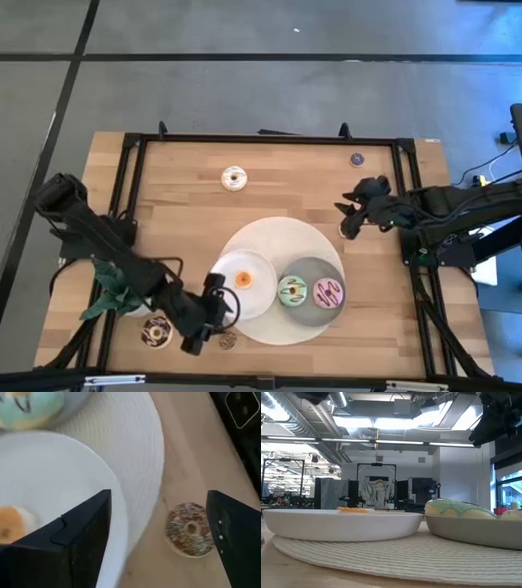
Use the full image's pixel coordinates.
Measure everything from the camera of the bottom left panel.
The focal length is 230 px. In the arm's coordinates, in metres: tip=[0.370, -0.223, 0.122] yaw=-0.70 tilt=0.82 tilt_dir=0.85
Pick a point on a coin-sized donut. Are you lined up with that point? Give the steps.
Coin-sized donut: pixel (192, 529)
Where the gripper would land, going straight down: (142, 539)
Gap right in the image: about 0.048 m
Gap up in the image: about 0.009 m
Image right, in the arm's axes = (cos(yaw), sin(yaw)) = (cos(-0.70), sin(-0.70)) = (0.765, -0.644)
Image up, in the arm's axes = (-sin(yaw), cos(yaw)) = (0.644, 0.765)
Move = gap right * image right + gap up * image up = 0.048 * (0.765, -0.644) + 0.009 * (0.644, 0.765) = (0.043, -0.024) m
New position = tip + move = (0.370, -0.223) + (0.043, -0.024) = (0.413, -0.247) m
Distance to move = sqrt(0.043^2 + (-0.024)^2) = 0.049 m
Lined up (within 0.02 m)? 0.049 >= 0.02, so no
